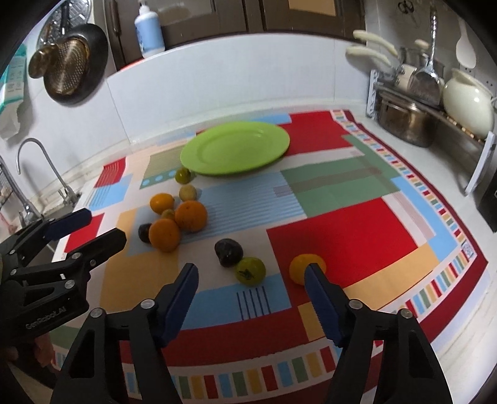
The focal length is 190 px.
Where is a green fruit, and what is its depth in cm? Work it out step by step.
Pixel: (251, 269)
Edges: (235, 271), (266, 271)
Size in pixels = 266 − 235 = 31 px
Actual size ≈ 2.9 cm
Depth = focal length × actual size / size in pixels = 190 × 2.9 / 31 = 17.8 cm
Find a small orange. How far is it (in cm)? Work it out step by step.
Pixel: (190, 215)
Edges: (191, 200), (191, 231)
Size in pixels = 231 − 200 = 31 px
Actual size ≈ 3.8 cm
Depth = focal length × actual size / size in pixels = 190 × 3.8 / 31 = 23.3 cm
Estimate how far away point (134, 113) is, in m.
0.366
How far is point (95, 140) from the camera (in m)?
0.371
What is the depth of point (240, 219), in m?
0.247
